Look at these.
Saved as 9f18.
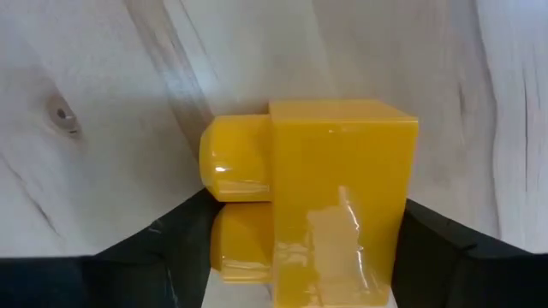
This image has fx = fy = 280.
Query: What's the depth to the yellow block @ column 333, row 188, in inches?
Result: Depth: 3.0 inches.
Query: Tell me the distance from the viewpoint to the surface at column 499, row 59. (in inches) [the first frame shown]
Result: I'd say 3.6 inches.
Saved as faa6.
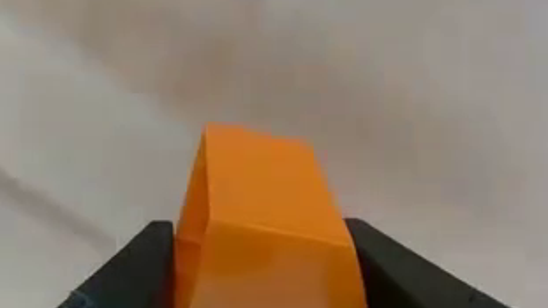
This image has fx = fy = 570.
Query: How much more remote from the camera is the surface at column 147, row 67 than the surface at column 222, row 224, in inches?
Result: 2.3 inches farther.
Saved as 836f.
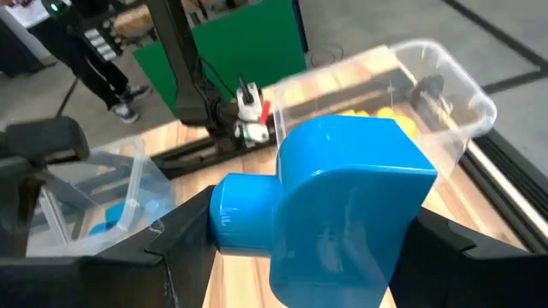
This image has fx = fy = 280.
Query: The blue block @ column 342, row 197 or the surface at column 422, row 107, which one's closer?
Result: The blue block @ column 342, row 197 is the nearer one.
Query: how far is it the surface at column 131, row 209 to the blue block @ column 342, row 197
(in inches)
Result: 15.2 inches or so.
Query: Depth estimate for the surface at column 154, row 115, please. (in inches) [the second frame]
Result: Approximately 5.6 inches.
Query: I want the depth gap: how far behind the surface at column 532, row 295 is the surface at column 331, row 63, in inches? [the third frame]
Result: Estimated 78.9 inches.
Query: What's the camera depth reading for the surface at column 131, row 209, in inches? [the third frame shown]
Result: Roughly 15.1 inches from the viewpoint.
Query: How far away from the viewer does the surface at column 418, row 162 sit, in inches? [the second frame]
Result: Looks like 5.5 inches.
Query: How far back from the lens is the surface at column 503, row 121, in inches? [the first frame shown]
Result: Close to 3.9 inches.
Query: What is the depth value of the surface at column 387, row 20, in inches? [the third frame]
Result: Maybe 86.5 inches.
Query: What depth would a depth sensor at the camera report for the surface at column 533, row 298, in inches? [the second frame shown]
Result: Depth: 5.7 inches.
